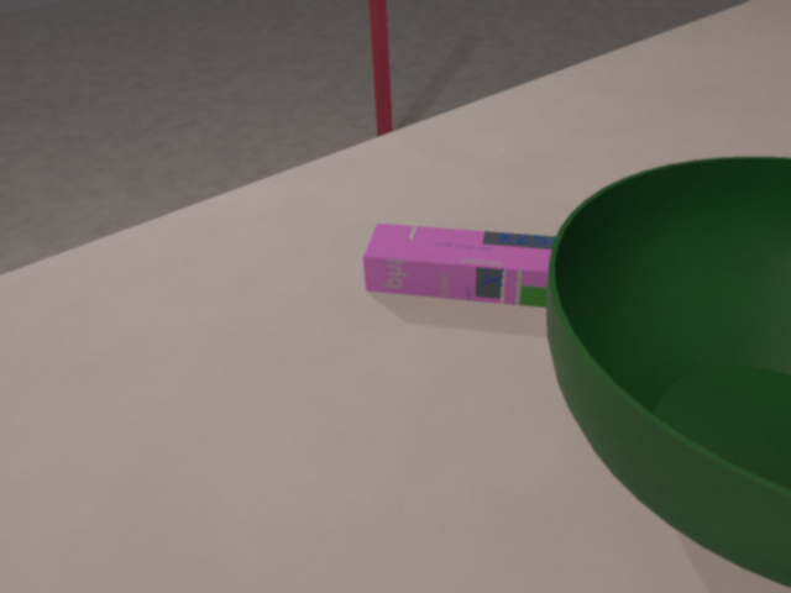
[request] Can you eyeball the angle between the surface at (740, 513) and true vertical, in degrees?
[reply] About 5 degrees
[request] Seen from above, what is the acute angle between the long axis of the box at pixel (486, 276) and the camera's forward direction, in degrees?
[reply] About 76 degrees
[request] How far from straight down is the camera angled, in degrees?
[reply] About 52 degrees
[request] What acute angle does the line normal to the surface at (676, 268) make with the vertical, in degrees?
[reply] About 54 degrees
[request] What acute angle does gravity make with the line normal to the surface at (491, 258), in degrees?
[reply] About 0 degrees
